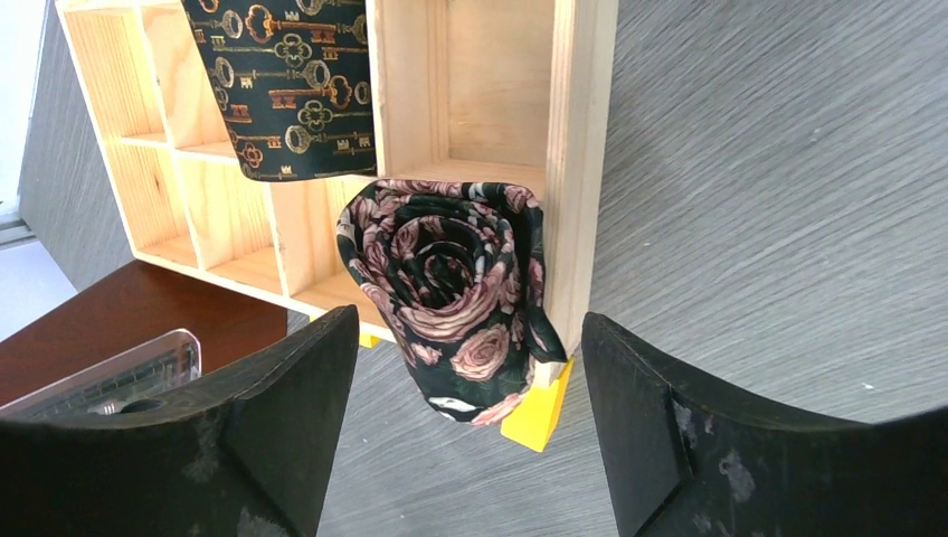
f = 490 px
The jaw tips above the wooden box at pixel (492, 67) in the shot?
no
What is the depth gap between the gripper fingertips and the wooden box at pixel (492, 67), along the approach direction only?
125 mm
